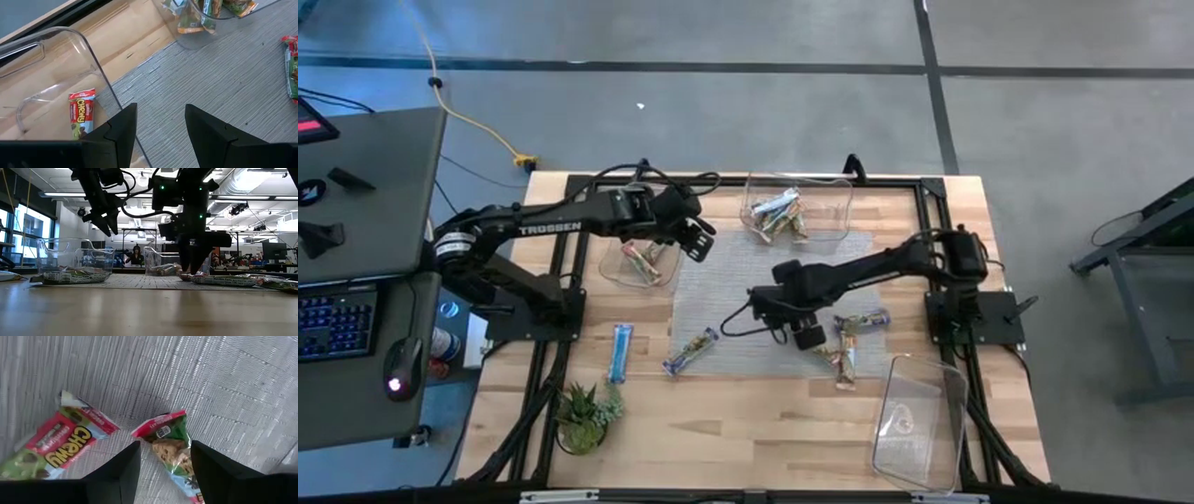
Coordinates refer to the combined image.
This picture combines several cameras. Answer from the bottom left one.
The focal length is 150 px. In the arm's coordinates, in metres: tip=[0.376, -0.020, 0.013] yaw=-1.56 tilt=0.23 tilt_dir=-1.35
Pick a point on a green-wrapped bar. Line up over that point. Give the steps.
Green-wrapped bar: pixel (172, 448)
Spot straight below the gripper: (162, 442)
Gap right in the image ≈ 0.008 m
Gap up in the image ≈ -0.006 m
Image right, in the arm's axes = (cos(yaw), sin(yaw)) = (cos(-1.56), sin(-1.56)) = (0.011, -1.000)
Image up, in the arm's axes = (-sin(yaw), cos(yaw)) = (1.000, 0.011)
Move = gap right · image right + gap up · image up = 0.008 · (0.011, -1.000) + (-0.006) · (1.000, 0.011) = (-0.006, -0.008) m
New position = tip + move = (0.376, -0.020) + (-0.006, -0.008) = (0.370, -0.028) m
Distance to move = √((-0.006)² + (-0.008)²) = 0.010 m
Lined up to begin with (within 0.02 m)? 0.010 < 0.02, so yes
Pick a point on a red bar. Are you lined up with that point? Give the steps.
Red bar: pixel (61, 448)
Spot straight below the gripper: (162, 442)
Gap right in the image ≈ -0.069 m
Gap up in the image ≈ 0.004 m
Image right, in the arm's axes = (cos(yaw), sin(yaw)) = (cos(-1.56), sin(-1.56)) = (0.011, -1.000)
Image up, in the arm's axes = (-sin(yaw), cos(yaw)) = (1.000, 0.011)
Move = gap right · image right + gap up · image up = -0.069 · (0.011, -1.000) + 0.004 · (1.000, 0.011) = (0.003, 0.069) m
New position = tip + move = (0.376, -0.020) + (0.003, 0.069) = (0.379, 0.049) m
Distance to move = √(0.003² + 0.069²) = 0.069 m
Lined up (within 0.02 m)? 0.069 ≥ 0.02, so no
